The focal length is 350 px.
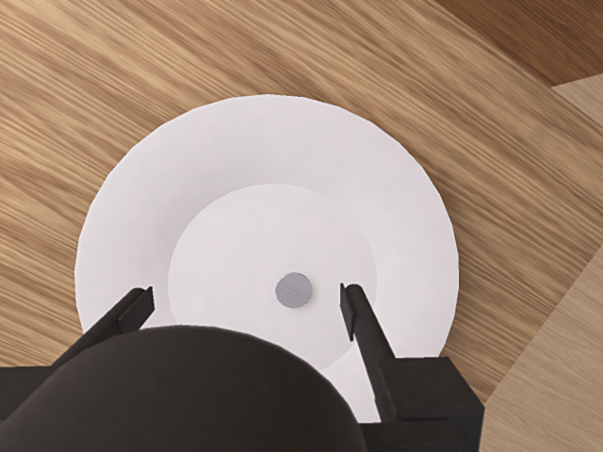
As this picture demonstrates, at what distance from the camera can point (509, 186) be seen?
0.772 feet

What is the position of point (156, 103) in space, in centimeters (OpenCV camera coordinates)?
(-8.7, -7.4, 20.9)

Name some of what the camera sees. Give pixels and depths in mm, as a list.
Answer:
- coin (293, 290): 231 mm
- plate (270, 220): 223 mm

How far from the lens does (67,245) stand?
0.724 feet

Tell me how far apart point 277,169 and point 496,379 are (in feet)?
0.743

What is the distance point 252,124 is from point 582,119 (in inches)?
8.55

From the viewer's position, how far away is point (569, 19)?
0.318 m

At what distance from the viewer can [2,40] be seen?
0.197m

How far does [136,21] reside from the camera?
20.0cm

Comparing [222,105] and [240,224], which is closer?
[222,105]

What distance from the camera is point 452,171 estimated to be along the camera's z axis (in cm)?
23.1

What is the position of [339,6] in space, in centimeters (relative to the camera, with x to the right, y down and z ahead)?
(2.3, -13.1, 20.7)

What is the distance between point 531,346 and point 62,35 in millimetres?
1273

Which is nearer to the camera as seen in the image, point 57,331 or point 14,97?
point 14,97

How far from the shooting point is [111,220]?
207 millimetres

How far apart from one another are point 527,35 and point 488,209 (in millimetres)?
254

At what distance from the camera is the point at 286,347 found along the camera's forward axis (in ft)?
0.789
